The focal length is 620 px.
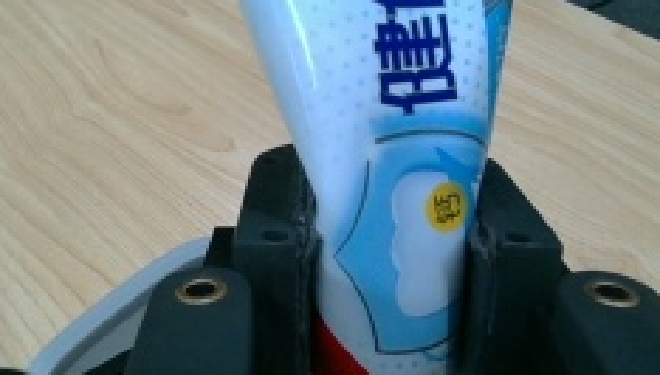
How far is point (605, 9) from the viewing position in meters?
1.426

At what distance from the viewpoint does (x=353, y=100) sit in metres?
0.078

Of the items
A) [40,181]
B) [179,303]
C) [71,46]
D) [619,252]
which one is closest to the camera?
[179,303]

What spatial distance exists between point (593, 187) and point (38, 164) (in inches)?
11.49

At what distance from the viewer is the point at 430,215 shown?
0.263 ft

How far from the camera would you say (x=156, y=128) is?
1.122 ft

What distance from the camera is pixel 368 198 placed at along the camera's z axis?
79 millimetres

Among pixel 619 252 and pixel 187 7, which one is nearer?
pixel 619 252

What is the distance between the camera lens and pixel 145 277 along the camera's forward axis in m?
0.153

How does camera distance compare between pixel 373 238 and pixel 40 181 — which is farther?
pixel 40 181

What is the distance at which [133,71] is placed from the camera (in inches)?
14.59

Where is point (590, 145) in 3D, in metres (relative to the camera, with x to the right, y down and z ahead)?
(0.139, -0.023, 0.328)

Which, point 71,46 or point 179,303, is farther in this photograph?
point 71,46

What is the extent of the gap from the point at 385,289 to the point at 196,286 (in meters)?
0.024

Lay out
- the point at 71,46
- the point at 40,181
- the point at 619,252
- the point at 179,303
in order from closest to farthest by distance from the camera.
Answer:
the point at 179,303 < the point at 619,252 < the point at 40,181 < the point at 71,46

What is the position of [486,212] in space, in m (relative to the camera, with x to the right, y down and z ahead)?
(0.022, 0.004, 0.086)

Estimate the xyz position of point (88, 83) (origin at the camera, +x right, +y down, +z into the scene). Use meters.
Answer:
(-0.146, -0.063, 0.366)

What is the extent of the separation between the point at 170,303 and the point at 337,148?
0.092 ft

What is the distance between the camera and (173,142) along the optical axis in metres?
0.335

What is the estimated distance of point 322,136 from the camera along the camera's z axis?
0.080m

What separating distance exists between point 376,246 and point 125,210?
25.3 cm

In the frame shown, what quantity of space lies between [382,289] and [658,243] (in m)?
0.257

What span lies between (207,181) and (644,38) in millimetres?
281
